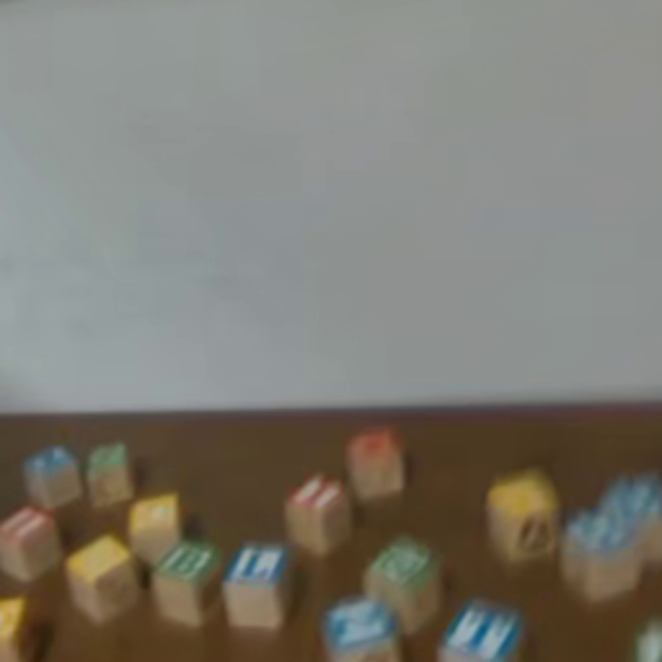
Measured from the camera, the green block at (x=190, y=562) is 48.6 centimeters away.
The true width of the yellow cube at (x=523, y=508) is 4.0 centimeters.
Measured from the camera, the yellow cube at (x=523, y=508) is 48.6 centimeters away.
